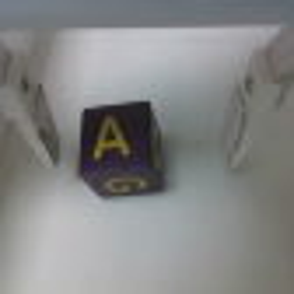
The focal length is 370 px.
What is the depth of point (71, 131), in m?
0.233
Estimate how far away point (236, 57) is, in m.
0.237
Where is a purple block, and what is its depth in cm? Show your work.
Position in the image: (120, 152)
Endpoints: (82, 148), (159, 148)
Size in pixels = 159 - 82 = 77 px
True size ≈ 3.8 cm
Depth = focal length · true size / size in pixels = 370 · 3.8 / 77 = 18.3 cm
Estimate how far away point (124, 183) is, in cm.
19.1
